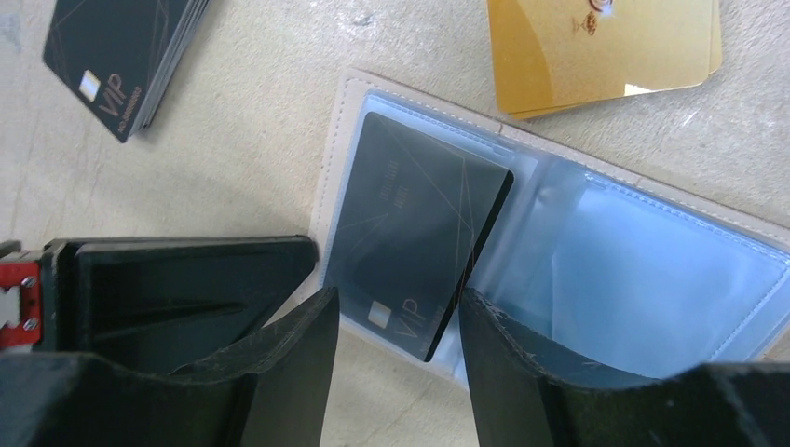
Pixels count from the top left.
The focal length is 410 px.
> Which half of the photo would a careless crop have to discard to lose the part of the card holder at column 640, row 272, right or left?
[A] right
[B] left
A
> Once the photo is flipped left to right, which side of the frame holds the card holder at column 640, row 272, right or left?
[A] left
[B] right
A
